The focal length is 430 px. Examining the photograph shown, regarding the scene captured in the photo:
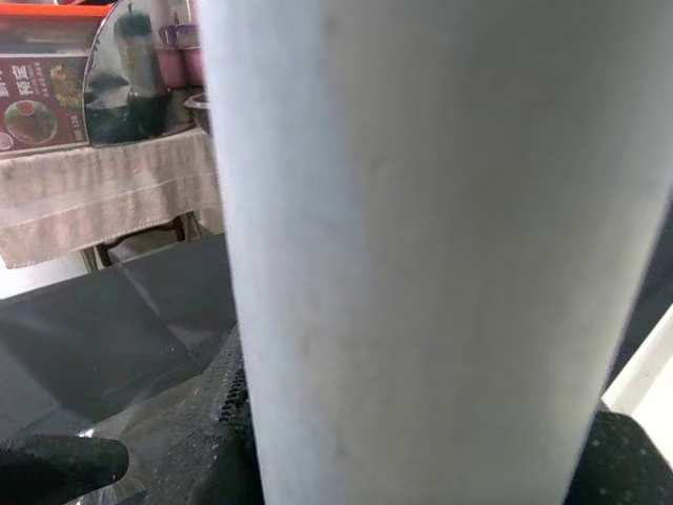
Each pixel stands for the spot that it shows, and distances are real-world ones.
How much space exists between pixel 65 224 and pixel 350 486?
0.798 meters

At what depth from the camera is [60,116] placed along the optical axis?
0.683 meters

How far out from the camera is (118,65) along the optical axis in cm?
71.1

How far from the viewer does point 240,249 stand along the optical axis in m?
0.054

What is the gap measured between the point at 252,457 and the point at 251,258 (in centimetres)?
3.2

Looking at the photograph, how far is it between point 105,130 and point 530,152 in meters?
0.815

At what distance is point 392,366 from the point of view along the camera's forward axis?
0.051 m

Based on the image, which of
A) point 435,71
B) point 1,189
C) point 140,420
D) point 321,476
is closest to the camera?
point 435,71

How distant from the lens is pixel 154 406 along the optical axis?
0.794ft

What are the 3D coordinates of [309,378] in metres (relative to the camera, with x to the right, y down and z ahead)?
(-0.003, 0.017, 0.055)

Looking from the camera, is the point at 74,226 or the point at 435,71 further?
the point at 74,226

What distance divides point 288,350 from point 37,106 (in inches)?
31.33

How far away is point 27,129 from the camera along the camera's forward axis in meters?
0.660

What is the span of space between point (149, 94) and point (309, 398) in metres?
0.827

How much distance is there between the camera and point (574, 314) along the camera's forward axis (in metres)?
0.049

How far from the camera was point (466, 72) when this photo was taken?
0.038 metres

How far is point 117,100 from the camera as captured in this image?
721mm

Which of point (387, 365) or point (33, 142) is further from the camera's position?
point (33, 142)

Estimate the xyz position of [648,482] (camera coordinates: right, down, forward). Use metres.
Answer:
(0.044, 0.033, 0.061)

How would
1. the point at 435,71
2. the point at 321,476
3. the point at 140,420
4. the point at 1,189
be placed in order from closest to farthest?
the point at 435,71, the point at 321,476, the point at 140,420, the point at 1,189

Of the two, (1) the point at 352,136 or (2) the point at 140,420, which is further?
(2) the point at 140,420

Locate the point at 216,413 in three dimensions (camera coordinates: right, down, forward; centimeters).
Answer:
(-1.8, 2.5, 6.4)

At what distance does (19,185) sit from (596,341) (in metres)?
0.805
